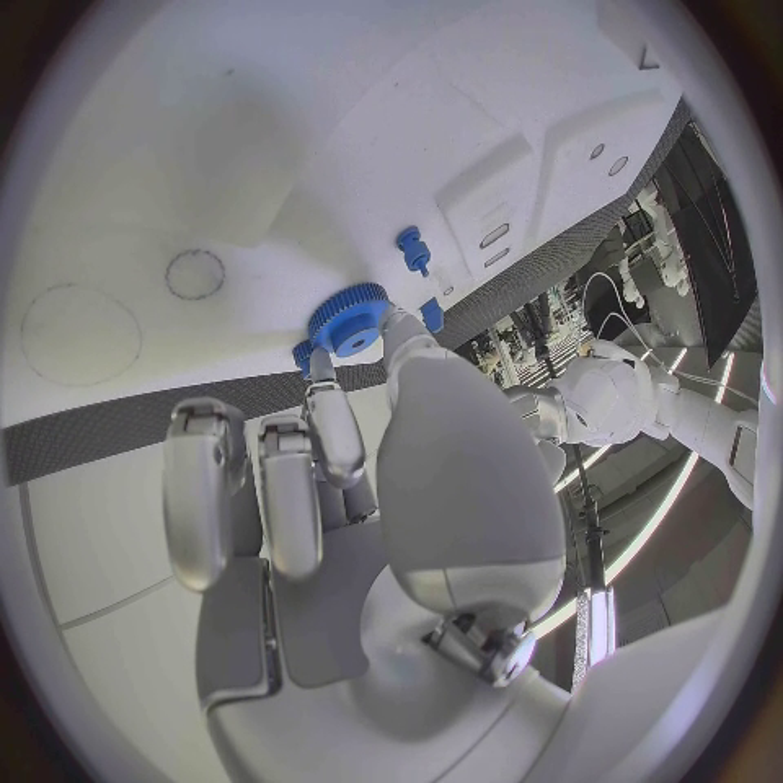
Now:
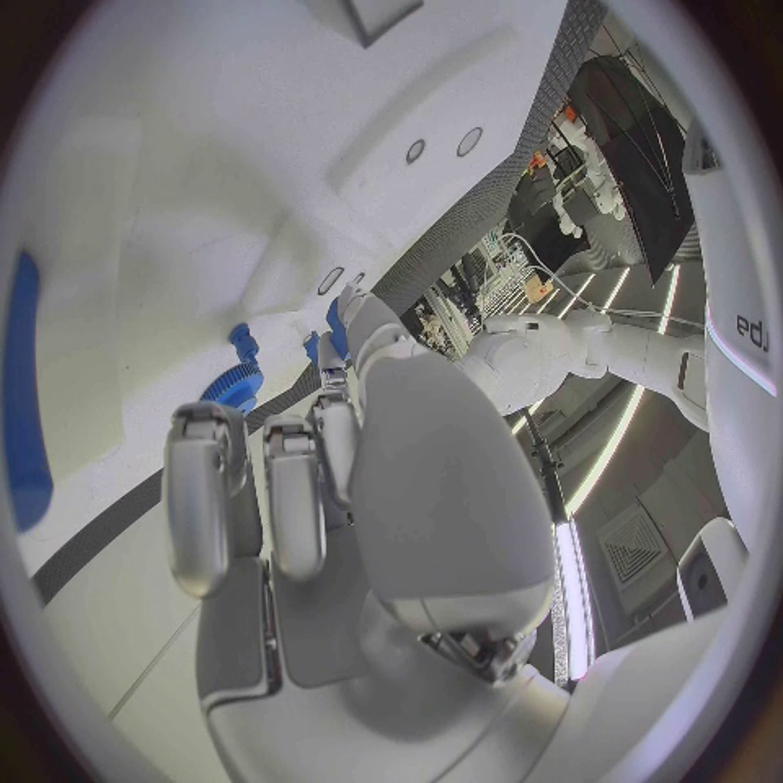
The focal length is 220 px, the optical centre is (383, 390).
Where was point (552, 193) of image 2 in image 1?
[620, 256]
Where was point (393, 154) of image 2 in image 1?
[588, 145]
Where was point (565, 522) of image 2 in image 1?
[602, 590]
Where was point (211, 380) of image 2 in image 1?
[350, 282]
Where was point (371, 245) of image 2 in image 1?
[529, 224]
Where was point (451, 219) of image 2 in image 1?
[564, 241]
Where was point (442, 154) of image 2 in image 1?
[604, 166]
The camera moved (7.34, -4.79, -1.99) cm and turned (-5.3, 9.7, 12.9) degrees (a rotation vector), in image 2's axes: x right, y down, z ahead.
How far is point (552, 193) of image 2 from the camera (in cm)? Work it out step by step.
In image 1: (620, 256)
Lens distortion: too large to triangulate
Depth by eye ≈ 110.5 cm
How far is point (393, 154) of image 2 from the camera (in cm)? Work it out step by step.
In image 1: (588, 145)
Lens distortion: too large to triangulate
Depth by eye ≈ 8.6 cm
